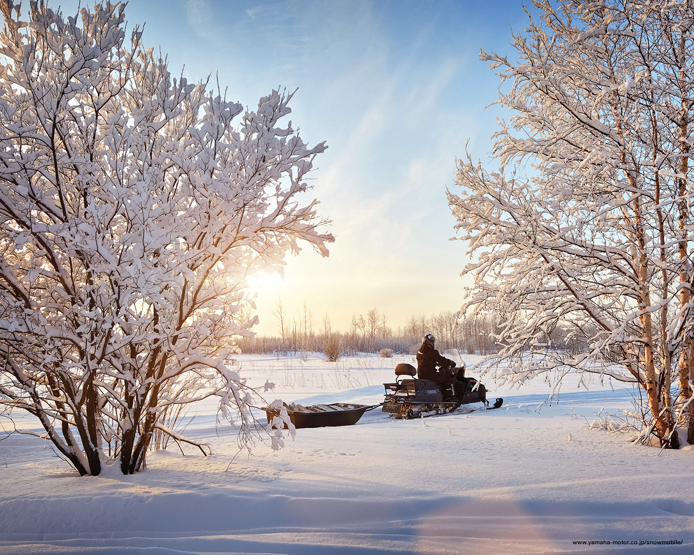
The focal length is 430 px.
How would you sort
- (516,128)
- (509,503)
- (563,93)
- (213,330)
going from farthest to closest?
(516,128), (563,93), (213,330), (509,503)

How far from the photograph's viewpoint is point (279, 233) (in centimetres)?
412

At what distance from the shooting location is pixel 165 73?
3.97 metres

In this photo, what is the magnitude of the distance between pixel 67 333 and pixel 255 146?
2.18 m

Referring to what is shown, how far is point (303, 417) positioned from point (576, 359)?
175 inches

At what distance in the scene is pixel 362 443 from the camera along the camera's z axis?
546 cm

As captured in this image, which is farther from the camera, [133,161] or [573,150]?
[573,150]

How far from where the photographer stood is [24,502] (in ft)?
10.6

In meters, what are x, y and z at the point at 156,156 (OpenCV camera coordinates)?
(-1.74, -1.11, 3.93)

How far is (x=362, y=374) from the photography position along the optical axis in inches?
778

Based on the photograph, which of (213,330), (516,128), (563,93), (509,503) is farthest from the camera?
(516,128)

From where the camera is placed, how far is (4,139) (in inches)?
115

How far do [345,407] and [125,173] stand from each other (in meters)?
6.09

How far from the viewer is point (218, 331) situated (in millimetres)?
4008

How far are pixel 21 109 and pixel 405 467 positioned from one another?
15.1ft

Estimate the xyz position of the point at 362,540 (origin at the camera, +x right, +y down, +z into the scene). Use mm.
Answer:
(103, 1689, 2754)

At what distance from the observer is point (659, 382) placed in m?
5.21

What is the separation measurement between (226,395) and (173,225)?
1467mm

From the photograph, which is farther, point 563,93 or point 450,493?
point 563,93

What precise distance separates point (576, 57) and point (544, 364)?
391cm

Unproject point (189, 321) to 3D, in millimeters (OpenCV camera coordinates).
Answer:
(-1653, 464, 4496)

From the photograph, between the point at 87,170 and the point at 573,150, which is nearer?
the point at 87,170

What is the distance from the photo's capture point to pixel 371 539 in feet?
9.06
